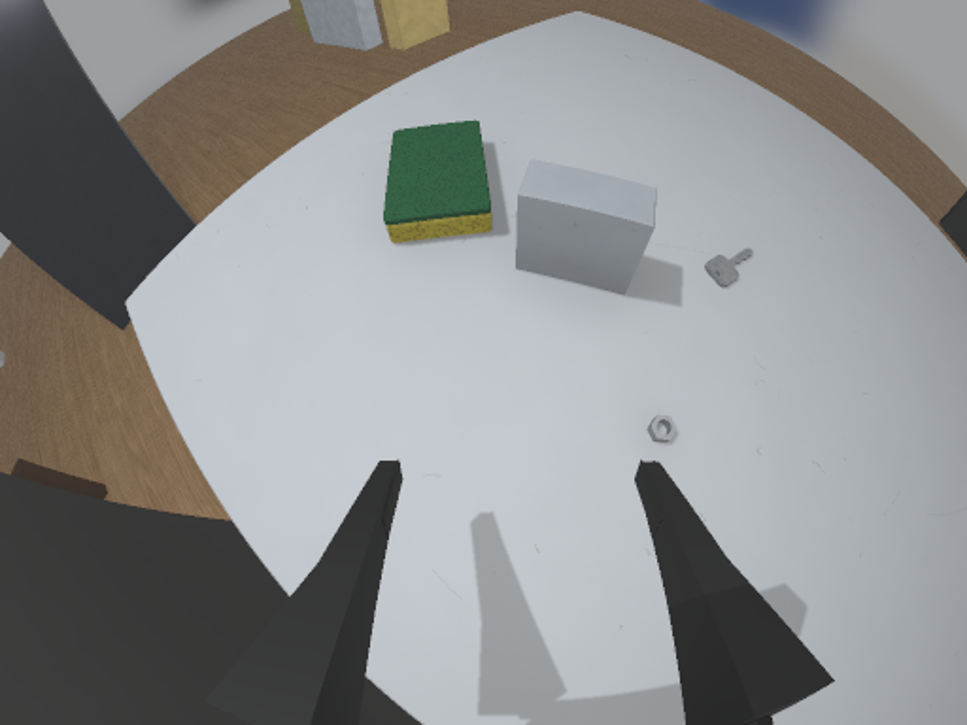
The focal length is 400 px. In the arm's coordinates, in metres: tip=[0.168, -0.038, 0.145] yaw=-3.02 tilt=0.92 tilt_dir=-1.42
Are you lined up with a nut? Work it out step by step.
Nut: pixel (667, 423)
Where the gripper would land if lowered vertically: (516, 488)
Gap right in the picture: about 0.079 m
Gap up in the picture: about 0.031 m
Picture right, in the arm's axes = (cos(yaw), sin(yaw)) = (cos(-3.02), sin(-3.02)) = (-0.993, -0.121)
Picture up, in the arm's axes = (-sin(yaw), cos(yaw)) = (0.121, -0.993)
Move = gap right * picture right + gap up * picture up = 0.079 * (-0.993, -0.121) + 0.031 * (0.121, -0.993) = (-0.075, -0.040) m
New position = tip + move = (0.168, -0.038) + (-0.075, -0.040) = (0.093, -0.078) m
Distance to move = sqrt((-0.075)^2 + (-0.040)^2) = 0.085 m
Lined up (within 0.02 m)? 0.085 >= 0.02, so no
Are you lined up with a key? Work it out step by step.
Key: pixel (726, 267)
Where the gripper would land if lowered vertically: (516, 488)
Gap right in the picture: about 0.144 m
Gap up in the picture: about 0.135 m
Picture right, in the arm's axes = (cos(yaw), sin(yaw)) = (cos(-3.02), sin(-3.02)) = (-0.993, -0.121)
Picture up, in the arm's axes = (-sin(yaw), cos(yaw)) = (0.121, -0.993)
Move = gap right * picture right + gap up * picture up = 0.144 * (-0.993, -0.121) + 0.135 * (0.121, -0.993) = (-0.127, -0.151) m
New position = tip + move = (0.168, -0.038) + (-0.127, -0.151) = (0.041, -0.189) m
Distance to move = sqrt((-0.127)^2 + (-0.151)^2) = 0.197 m
Lined up (within 0.02 m)? 0.197 >= 0.02, so no
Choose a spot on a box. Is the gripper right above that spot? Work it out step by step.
Box: pixel (582, 225)
Where the gripper would land if lowered vertically: (516, 488)
Gap right in the picture: about 0.033 m
Gap up in the picture: about 0.119 m
Picture right, in the arm's axes = (cos(yaw), sin(yaw)) = (cos(-3.02), sin(-3.02)) = (-0.993, -0.121)
Picture up, in the arm's axes = (-sin(yaw), cos(yaw)) = (0.121, -0.993)
Move = gap right * picture right + gap up * picture up = 0.033 * (-0.993, -0.121) + 0.119 * (0.121, -0.993) = (-0.018, -0.122) m
New position = tip + move = (0.168, -0.038) + (-0.018, -0.122) = (0.150, -0.160) m
Distance to move = sqrt((-0.018)^2 + (-0.122)^2) = 0.123 m
Lined up (within 0.02 m)? 0.123 >= 0.02, so no
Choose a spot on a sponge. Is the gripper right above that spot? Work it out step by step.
Sponge: pixel (437, 184)
Where the gripper would land if lowered vertically: (516, 488)
Gap right in the picture: about -0.049 m
Gap up in the picture: about 0.181 m
Picture right, in the arm's axes = (cos(yaw), sin(yaw)) = (cos(-3.02), sin(-3.02)) = (-0.993, -0.121)
Picture up, in the arm's axes = (-sin(yaw), cos(yaw)) = (0.121, -0.993)
Move = gap right * picture right + gap up * picture up = -0.049 * (-0.993, -0.121) + 0.181 * (0.121, -0.993) = (0.071, -0.174) m
New position = tip + move = (0.168, -0.038) + (0.071, -0.174) = (0.239, -0.212) m
Distance to move = sqrt(0.071^2 + (-0.174)^2) = 0.188 m
Lined up (within 0.02 m)? 0.188 >= 0.02, so no
